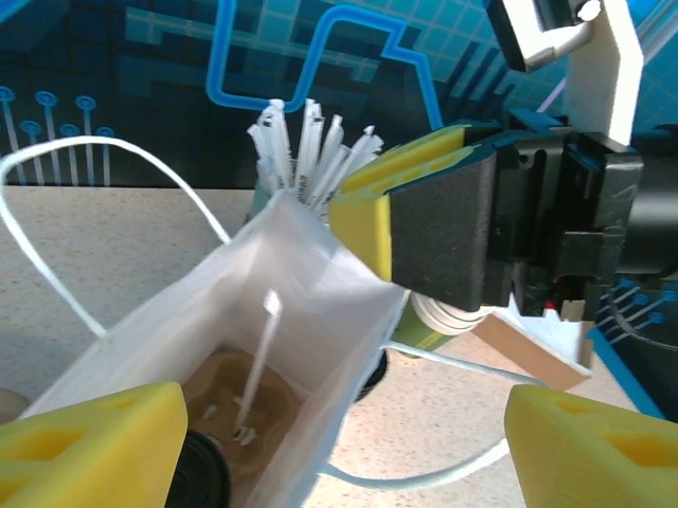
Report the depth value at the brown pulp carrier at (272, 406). 42.3 cm.
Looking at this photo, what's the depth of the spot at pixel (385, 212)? 14.7 cm.
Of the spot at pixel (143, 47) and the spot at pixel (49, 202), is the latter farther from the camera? Yes.
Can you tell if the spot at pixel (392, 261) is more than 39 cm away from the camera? No.
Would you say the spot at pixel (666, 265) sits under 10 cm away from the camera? No.
